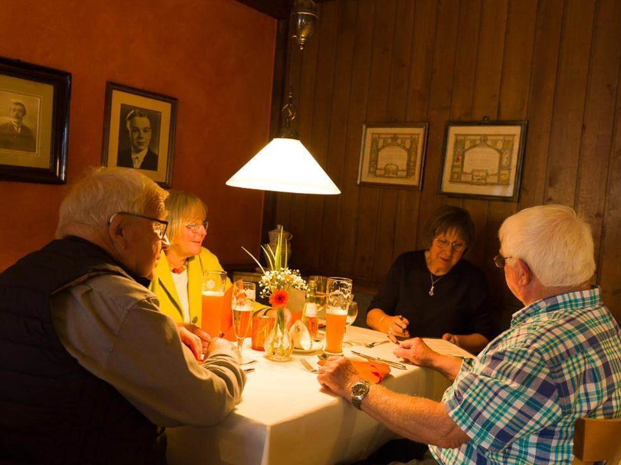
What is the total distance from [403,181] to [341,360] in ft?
6.89

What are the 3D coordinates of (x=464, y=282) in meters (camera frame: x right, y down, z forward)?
(0.77, 0.25, 2.87)

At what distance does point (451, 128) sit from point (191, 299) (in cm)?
179

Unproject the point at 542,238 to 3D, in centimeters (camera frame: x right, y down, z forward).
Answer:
(55, 1, 136)

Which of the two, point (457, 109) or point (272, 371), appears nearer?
point (272, 371)

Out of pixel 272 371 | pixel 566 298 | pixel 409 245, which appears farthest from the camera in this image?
pixel 409 245

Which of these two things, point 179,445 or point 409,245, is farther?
point 409,245

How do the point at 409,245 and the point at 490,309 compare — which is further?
the point at 409,245

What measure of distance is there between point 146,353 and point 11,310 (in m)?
0.29

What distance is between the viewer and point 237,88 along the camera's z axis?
3750mm

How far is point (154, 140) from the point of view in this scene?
323 centimetres

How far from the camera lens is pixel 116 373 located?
1169 millimetres

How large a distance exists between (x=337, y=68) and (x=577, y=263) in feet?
8.95

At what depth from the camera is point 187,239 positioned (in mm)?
2410

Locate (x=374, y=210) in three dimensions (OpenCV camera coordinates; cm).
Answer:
(40, -14, 361)

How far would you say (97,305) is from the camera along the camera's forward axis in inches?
46.9

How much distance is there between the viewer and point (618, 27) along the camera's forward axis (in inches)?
110

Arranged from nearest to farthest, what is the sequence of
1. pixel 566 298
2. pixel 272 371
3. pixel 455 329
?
pixel 566 298
pixel 272 371
pixel 455 329

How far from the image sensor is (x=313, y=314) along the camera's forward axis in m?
1.89

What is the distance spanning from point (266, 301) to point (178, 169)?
953 mm

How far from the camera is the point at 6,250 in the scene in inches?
103

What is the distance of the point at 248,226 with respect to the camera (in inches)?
157

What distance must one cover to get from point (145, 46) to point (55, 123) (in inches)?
28.5
